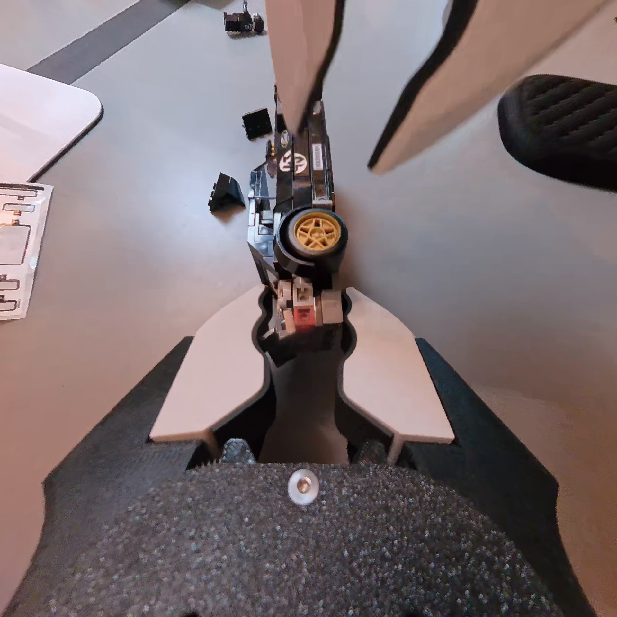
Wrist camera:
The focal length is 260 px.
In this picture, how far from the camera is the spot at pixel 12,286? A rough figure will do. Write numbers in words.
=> one hundred sixty-one millimetres
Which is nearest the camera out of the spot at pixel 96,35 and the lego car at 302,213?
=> the lego car at 302,213
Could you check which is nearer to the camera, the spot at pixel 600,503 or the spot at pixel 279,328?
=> the spot at pixel 279,328
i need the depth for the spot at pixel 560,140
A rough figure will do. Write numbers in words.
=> two hundred eighteen millimetres
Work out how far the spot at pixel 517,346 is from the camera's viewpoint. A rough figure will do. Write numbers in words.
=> one hundred sixty-eight millimetres
